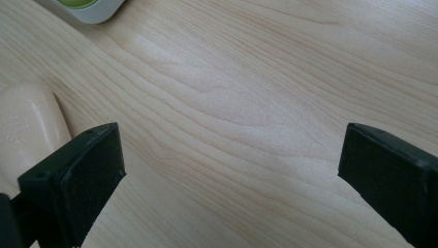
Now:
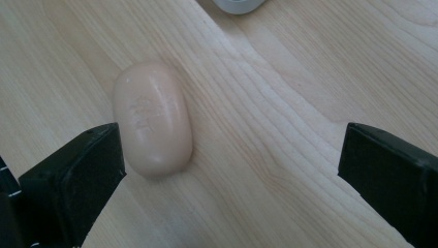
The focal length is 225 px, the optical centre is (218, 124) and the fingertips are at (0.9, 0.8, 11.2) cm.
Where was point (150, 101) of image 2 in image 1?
[19, 116]
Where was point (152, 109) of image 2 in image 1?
[22, 122]
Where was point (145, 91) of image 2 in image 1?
[15, 108]
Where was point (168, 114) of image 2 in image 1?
[42, 125]
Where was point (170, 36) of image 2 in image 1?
[48, 58]
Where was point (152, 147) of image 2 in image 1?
[23, 158]
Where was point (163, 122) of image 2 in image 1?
[35, 133]
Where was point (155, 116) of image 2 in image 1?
[26, 128]
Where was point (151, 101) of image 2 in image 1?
[21, 116]
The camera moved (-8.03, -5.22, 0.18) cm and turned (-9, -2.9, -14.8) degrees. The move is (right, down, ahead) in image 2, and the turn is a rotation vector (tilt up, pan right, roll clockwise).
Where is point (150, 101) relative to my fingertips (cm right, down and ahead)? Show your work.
Same point in image 1: (19, 116)
Lens distortion: small
Corrected for the turn = (19, 116) rotated by (9, 2.9, 14.8) degrees = (45, 32)
Parallax in x = 45 - 150 = -105 px
Pixels from centre = 45 - 218 = -173 px
Depth = (focal length * move right - pixels from centre * move ahead) / parallax = (225 * (-8.03) - (-173) * 0.18) / (-105) = (-1806.75 - (-31.14)) / (-105) = -1775.61 / (-105) = 16.9 cm
Right of the camera = (x - centre x) * depth / focal length = (150 - 218) * 16.9 / 225 = -5.1 cm
Down from the camera = (y - centre y) * depth / focal length = (101 - 124) * 16.9 / 225 = -1.7 cm
Offset = (right, down, depth) - fingertips = (-5.1, -1.7, 16.9) - (0.9, 0.8, 11.2) = (-6.0, -2.5, 5.7) cm
Between the fingers? no
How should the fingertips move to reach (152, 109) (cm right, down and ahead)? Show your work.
Same point in image 1: (22, 122)
Lens distortion: small
Corrected for the turn = (22, 122) rotated by (9, 2.9, 14.8) degrees = (47, 39)
Parallax in x = 47 - 152 = -105 px
Pixels from centre = 47 - 218 = -171 px
Depth = (focal length * move right - pixels from centre * move ahead) / parallax = (225 * (-8.03) - (-171) * 0.18) / (-105) = (-1806.75 - (-30.78)) / (-105) = -1775.97 / (-105) = 16.9 cm
Right of the camera = (x - centre x) * depth / focal length = (152 - 218) * 16.9 / 225 = -5.0 cm
Down from the camera = (y - centre y) * depth / focal length = (109 - 124) * 16.9 / 225 = -1.1 cm
Offset = (right, down, depth) - fingertips = (-5.0, -1.1, 16.9) - (0.9, 0.8, 11.2) = (-5.9, -1.9, 5.7) cm
Between the fingers? no
